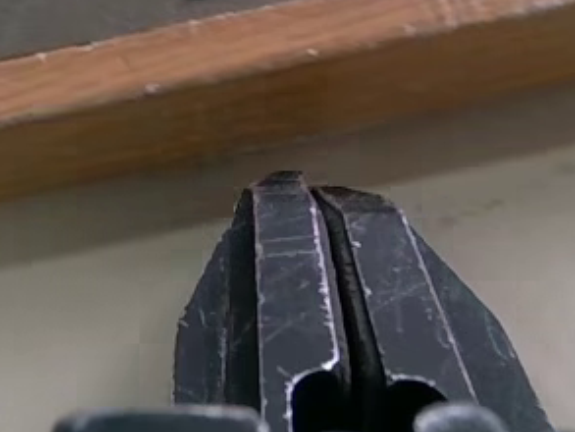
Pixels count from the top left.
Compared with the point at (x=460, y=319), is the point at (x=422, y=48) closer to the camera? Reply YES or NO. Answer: NO
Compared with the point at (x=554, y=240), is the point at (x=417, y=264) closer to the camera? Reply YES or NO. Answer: YES
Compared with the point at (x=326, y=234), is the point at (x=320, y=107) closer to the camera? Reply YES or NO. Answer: NO
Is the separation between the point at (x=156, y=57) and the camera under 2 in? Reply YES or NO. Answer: NO
